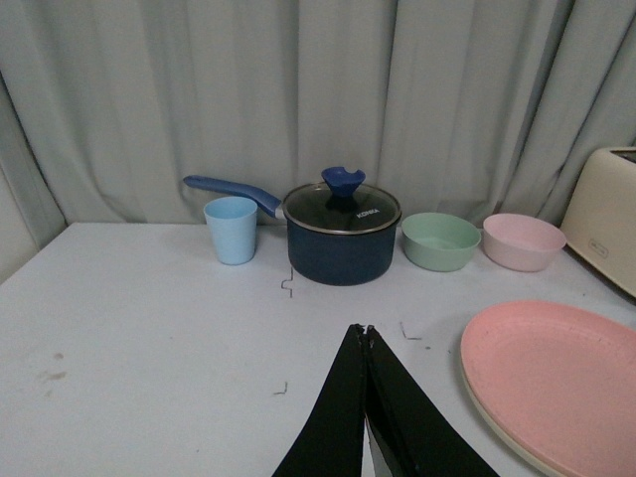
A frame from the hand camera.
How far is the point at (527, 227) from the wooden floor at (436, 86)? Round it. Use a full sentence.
I can't answer that: there isn't a wooden floor in the photo.
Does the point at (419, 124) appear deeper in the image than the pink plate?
yes
